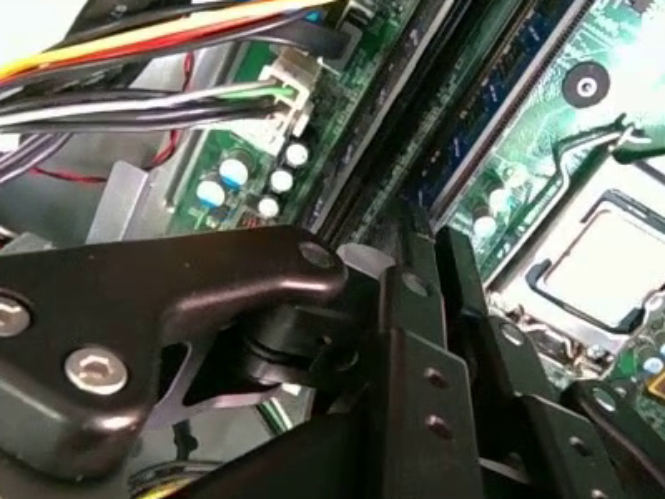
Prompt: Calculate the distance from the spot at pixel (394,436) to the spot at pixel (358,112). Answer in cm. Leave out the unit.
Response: 10.9

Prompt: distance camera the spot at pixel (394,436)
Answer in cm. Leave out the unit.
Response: 7.8

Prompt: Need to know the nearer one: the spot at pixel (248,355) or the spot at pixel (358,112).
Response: spot at pixel (248,355)

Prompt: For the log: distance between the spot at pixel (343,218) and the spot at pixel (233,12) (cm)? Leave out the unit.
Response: 7.5

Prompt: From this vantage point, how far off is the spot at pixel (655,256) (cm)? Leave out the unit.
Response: 18.4

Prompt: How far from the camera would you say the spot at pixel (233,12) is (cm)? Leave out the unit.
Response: 12.4

